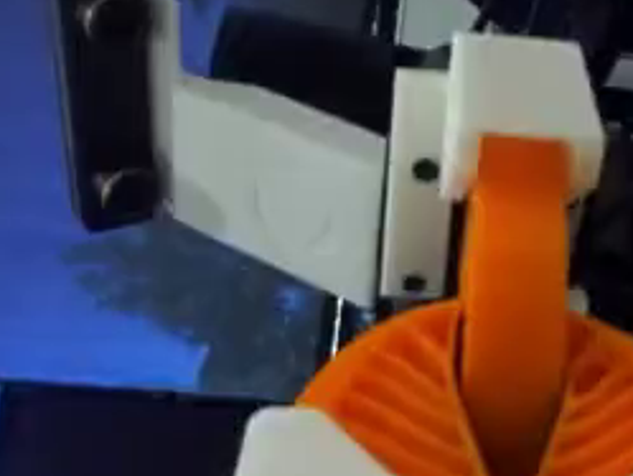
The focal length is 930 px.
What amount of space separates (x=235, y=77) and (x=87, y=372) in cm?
233.2

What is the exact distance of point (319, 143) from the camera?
0.304 meters

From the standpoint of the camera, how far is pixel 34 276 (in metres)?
2.659

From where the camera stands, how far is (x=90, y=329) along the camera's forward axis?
2.614 m

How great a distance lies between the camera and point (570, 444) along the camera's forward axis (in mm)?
154

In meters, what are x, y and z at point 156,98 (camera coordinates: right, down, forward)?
(-0.052, -0.047, 0.331)

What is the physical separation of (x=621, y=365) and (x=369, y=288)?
0.497ft

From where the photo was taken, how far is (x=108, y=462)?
2003mm

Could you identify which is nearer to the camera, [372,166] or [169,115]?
[372,166]

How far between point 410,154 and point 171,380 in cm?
237.1

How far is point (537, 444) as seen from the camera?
0.163m

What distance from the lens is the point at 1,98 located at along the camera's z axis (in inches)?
110.32

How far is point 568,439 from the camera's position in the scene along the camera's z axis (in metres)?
0.155

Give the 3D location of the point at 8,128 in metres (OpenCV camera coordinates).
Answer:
(-0.828, -0.299, 2.776)

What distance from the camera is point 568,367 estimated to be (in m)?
0.164

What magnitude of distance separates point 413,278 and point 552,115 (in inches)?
3.44

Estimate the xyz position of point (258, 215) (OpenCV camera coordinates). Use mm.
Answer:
(-19, -8, 327)

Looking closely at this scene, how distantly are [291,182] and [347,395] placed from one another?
0.154 meters

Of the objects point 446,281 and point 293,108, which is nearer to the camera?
point 446,281

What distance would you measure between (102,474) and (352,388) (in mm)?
1929
